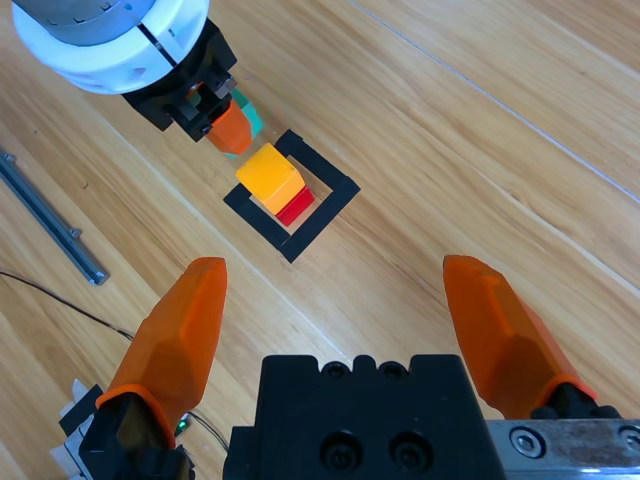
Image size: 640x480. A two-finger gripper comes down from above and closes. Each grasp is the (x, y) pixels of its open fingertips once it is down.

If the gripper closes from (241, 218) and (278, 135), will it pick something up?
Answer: Yes

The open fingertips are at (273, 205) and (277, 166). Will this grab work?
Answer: No

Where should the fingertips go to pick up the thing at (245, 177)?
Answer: [[251, 209], [300, 160]]

